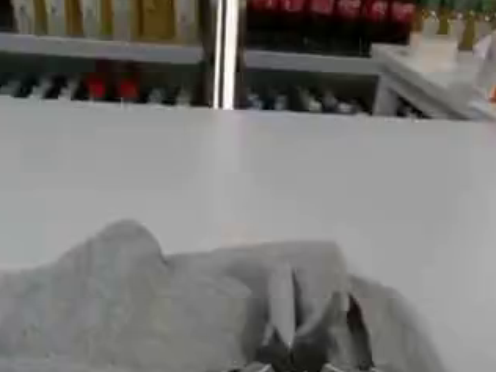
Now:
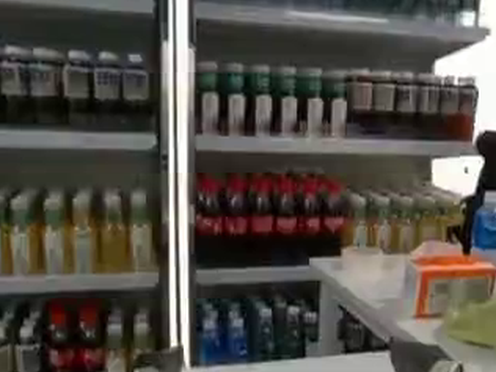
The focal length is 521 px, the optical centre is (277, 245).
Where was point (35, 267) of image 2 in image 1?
[71, 29]
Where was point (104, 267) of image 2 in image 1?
[145, 36]
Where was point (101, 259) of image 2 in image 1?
[142, 27]
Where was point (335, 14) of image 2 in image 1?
out of view
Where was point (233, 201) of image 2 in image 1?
out of view
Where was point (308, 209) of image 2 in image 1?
out of view
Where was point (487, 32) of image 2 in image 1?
out of view
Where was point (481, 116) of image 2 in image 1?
out of view
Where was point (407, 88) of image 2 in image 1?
out of view
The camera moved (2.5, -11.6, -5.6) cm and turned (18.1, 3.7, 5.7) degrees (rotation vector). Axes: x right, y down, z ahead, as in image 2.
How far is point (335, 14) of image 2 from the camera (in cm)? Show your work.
Match in image 1: out of view, so can't triangulate
Estimated depth ≈ 146.2 cm
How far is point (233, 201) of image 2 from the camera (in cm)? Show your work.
Match in image 1: out of view, so can't triangulate
Estimated depth ≈ 143.5 cm
